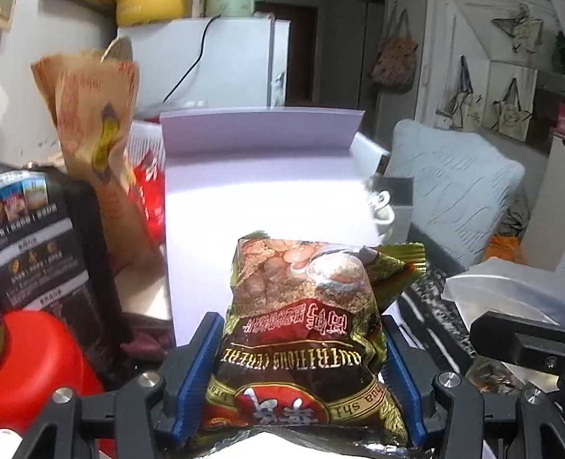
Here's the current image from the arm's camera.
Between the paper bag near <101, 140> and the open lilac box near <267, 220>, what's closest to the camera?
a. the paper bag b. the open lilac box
a
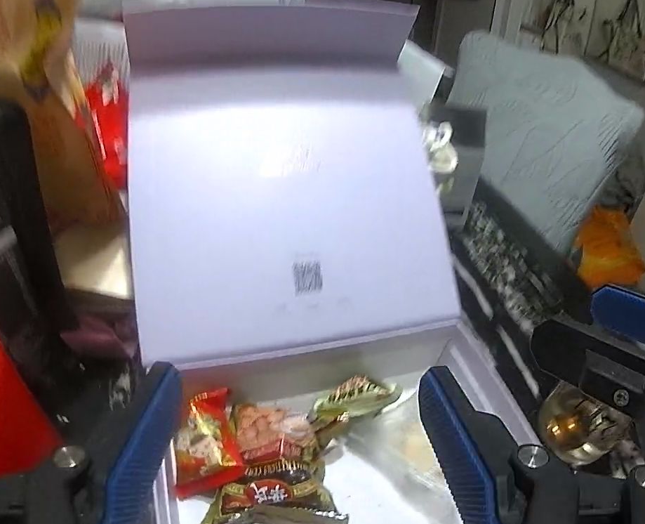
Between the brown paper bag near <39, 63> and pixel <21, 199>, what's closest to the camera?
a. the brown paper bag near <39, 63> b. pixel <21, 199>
a
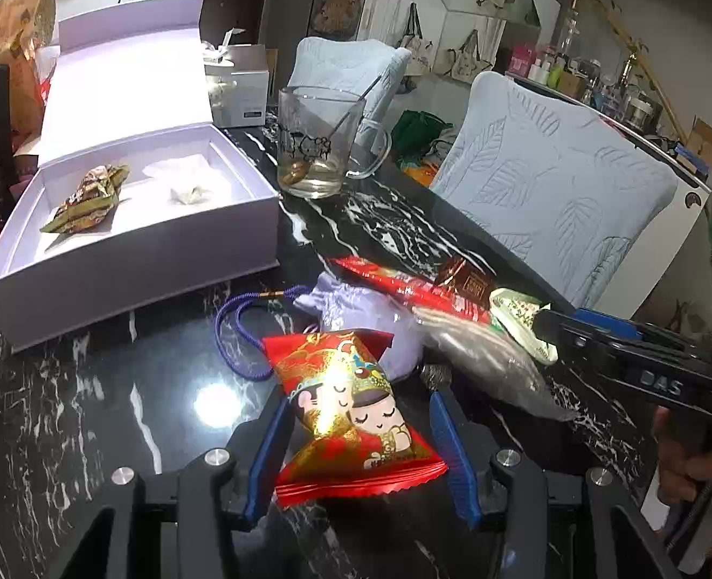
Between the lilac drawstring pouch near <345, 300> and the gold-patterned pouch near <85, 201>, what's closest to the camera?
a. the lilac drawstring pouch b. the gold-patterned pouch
a
